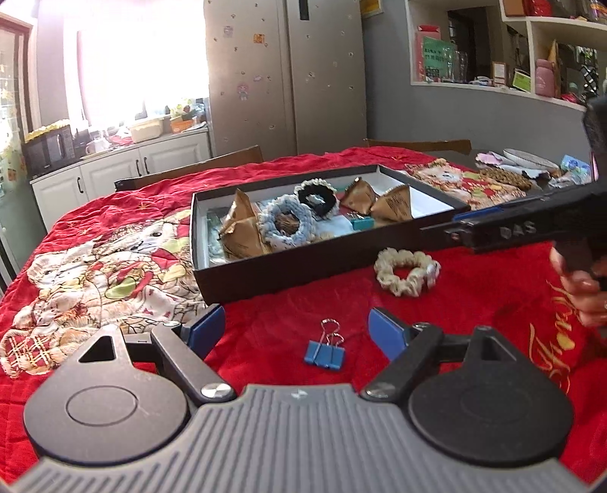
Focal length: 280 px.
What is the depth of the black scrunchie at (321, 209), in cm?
35.0
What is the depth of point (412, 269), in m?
0.265
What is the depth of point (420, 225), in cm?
27.7
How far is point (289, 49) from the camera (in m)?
1.238
